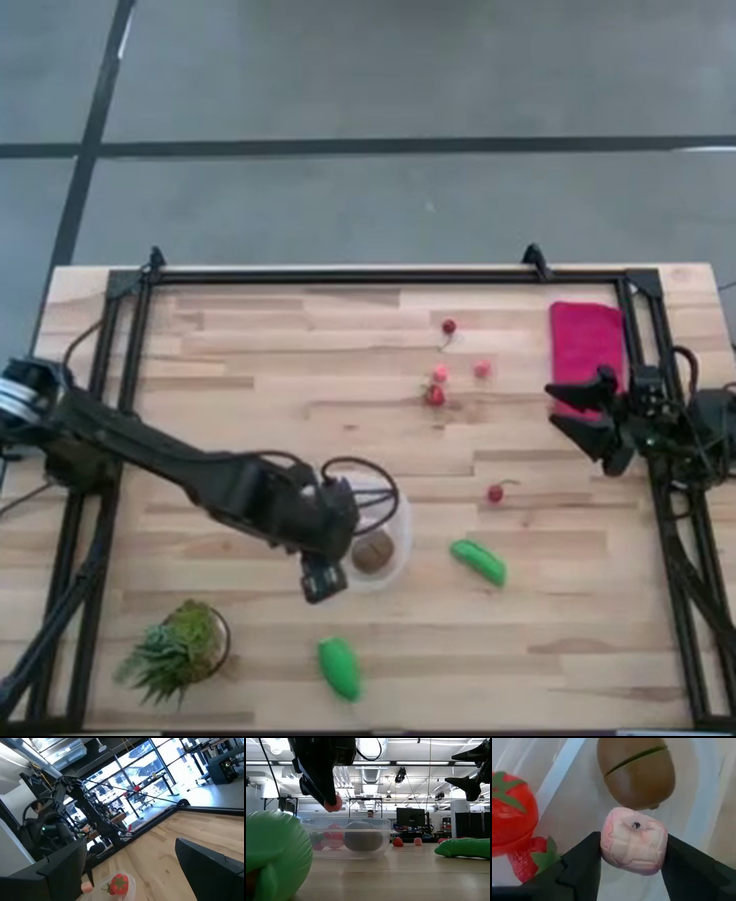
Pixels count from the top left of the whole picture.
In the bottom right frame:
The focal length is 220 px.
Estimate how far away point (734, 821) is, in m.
0.242
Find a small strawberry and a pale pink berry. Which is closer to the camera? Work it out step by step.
Small strawberry: pixel (530, 861), depth ≈ 15.7 cm
Pale pink berry: pixel (633, 842), depth ≈ 8.9 cm
Depths: 8.9 < 15.7
Closer: pale pink berry
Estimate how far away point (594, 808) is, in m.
0.202
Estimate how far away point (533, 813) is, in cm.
15.4
